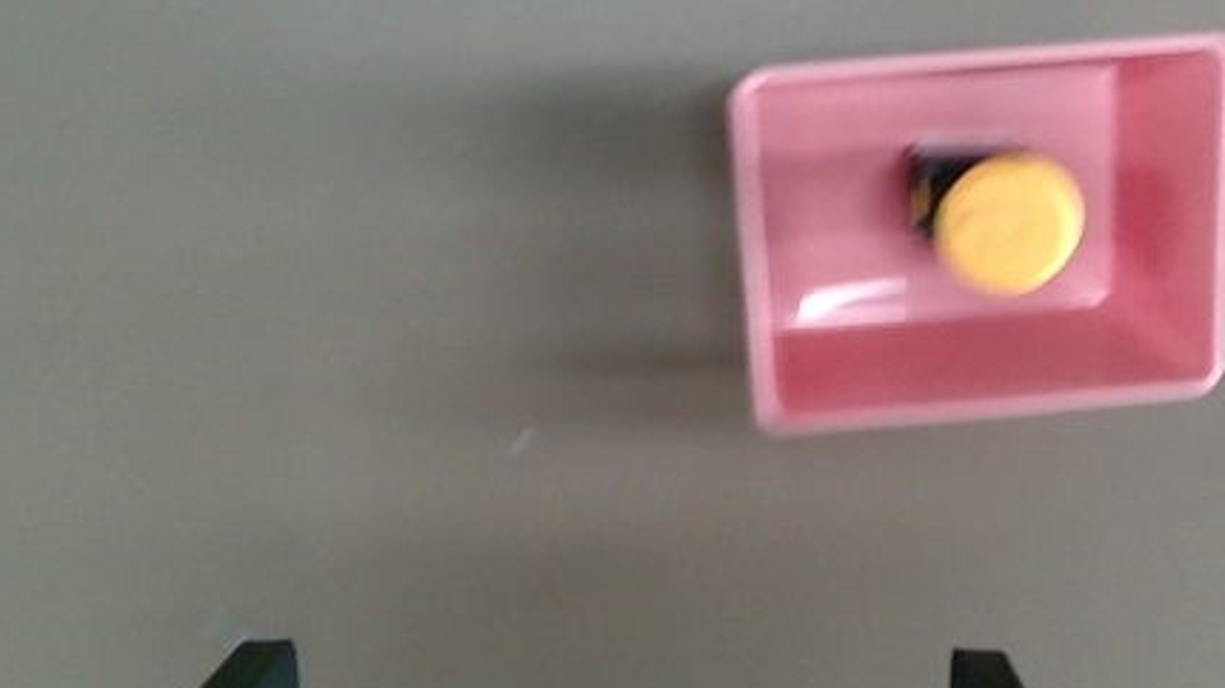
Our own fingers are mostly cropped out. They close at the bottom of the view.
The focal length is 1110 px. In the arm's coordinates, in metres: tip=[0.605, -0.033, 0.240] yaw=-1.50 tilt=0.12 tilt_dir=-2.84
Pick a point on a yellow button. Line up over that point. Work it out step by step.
Yellow button: pixel (1015, 215)
Where the gripper would land: (651, 289)
Offset right in the image ≈ 0.104 m
Offset up in the image ≈ 0.040 m
Image right, in the arm's axes = (cos(yaw), sin(yaw)) = (cos(-1.50), sin(-1.50)) = (0.071, -0.997)
Image up, in the arm's axes = (-sin(yaw), cos(yaw)) = (0.997, 0.071)
Move = offset right × image right + offset up × image up = 0.104 × (0.071, -0.997) + 0.040 × (0.997, 0.071) = (0.047, -0.101) m
Target = tip + move = (0.605, -0.033) + (0.047, -0.101) = (0.652, -0.134) m
Length of the move = √(0.047² + (-0.101)²) = 0.111 m
Lined up before moving (within 0.02 m)? 0.111 ≥ 0.02, so no
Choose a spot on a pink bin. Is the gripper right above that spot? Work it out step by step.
Pink bin: pixel (866, 335)
Where the gripper would land: (651, 289)
Offset right in the image ≈ 0.077 m
Offset up in the image ≈ -0.016 m
Image right, in the arm's axes = (cos(yaw), sin(yaw)) = (cos(-1.50), sin(-1.50)) = (0.071, -0.997)
Image up, in the arm's axes = (-sin(yaw), cos(yaw)) = (0.997, 0.071)
Move = offset right × image right + offset up × image up = 0.077 × (0.071, -0.997) + (-0.016) × (0.997, 0.071) = (-0.010, -0.078) m
Target = tip + move = (0.605, -0.033) + (-0.010, -0.078) = (0.595, -0.111) m
Length of the move = √((-0.010)² + (-0.078)²) = 0.079 m
Lined up (within 0.02 m)? 0.079 ≥ 0.02, so no
